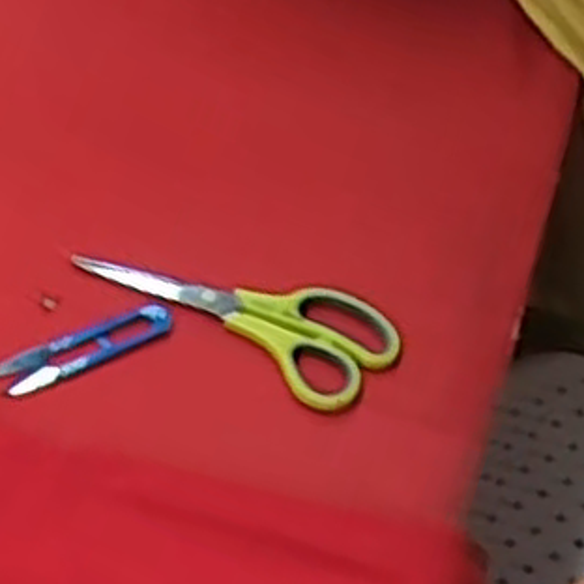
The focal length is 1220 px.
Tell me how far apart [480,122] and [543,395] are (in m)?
0.239

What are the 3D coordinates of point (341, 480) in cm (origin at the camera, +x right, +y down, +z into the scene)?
(2.5, 9.8, 64.1)

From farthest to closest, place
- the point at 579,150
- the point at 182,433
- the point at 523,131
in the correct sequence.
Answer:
the point at 579,150
the point at 523,131
the point at 182,433

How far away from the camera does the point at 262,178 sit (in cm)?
76.8

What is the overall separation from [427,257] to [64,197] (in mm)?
226

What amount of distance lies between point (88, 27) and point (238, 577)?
405 millimetres

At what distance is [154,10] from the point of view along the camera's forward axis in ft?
2.743

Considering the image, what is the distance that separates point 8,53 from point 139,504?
34.7 centimetres

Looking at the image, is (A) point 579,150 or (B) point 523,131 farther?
(A) point 579,150

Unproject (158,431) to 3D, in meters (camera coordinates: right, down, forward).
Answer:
(-0.071, 0.074, 0.643)

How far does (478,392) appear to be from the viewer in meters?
0.686

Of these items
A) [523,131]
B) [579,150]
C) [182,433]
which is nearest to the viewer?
[182,433]

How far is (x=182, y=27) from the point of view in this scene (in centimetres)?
83.2

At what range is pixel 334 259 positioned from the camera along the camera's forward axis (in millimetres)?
721

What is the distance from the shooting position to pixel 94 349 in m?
0.672

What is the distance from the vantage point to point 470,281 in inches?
28.24

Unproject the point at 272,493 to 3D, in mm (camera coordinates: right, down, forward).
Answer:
(-10, 103, 626)

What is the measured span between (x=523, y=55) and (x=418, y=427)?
300 mm

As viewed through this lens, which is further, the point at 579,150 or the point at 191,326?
the point at 579,150

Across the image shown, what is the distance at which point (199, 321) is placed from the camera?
2.260ft

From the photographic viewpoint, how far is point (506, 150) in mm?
782

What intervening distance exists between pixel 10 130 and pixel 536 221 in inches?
13.15

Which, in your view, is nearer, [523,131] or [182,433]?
[182,433]
